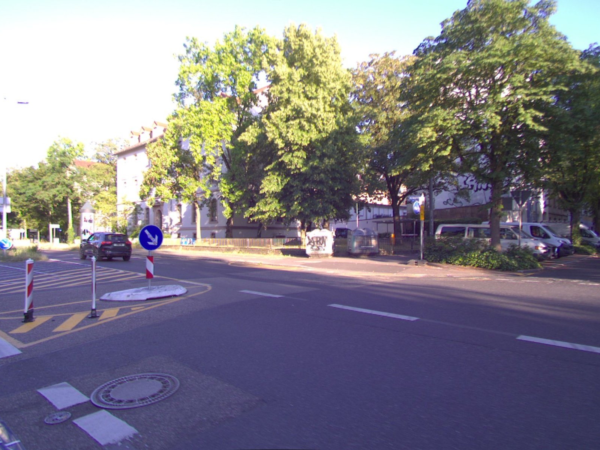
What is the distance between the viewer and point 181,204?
124 feet

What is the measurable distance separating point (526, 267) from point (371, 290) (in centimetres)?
844

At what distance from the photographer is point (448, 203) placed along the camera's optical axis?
42032 mm

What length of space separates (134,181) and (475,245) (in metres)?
47.8

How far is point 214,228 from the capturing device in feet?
132

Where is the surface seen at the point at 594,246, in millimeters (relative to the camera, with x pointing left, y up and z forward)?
(-24042, -1707, 32074)

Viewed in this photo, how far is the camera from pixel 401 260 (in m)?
21.6

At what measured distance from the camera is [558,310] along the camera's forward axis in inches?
305

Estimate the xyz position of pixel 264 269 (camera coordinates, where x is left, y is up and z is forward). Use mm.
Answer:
(1917, -2273, 19857)

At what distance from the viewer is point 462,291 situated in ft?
35.1

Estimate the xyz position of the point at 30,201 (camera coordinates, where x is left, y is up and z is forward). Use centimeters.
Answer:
(3120, 267, 4169)

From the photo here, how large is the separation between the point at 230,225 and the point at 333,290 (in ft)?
77.6

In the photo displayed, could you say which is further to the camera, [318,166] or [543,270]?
[318,166]

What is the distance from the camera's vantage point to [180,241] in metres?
44.4

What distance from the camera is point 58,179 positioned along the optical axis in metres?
42.9

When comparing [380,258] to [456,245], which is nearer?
[456,245]

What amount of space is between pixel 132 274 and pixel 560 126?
18.1 m

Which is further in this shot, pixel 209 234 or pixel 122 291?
pixel 209 234

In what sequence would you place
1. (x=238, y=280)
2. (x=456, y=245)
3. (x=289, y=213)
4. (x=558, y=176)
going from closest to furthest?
(x=238, y=280), (x=456, y=245), (x=289, y=213), (x=558, y=176)

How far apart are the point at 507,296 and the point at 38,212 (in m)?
59.7

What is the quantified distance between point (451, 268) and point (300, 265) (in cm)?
737

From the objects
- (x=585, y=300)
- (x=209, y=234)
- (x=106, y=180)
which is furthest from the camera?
(x=106, y=180)

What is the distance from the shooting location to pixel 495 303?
852cm
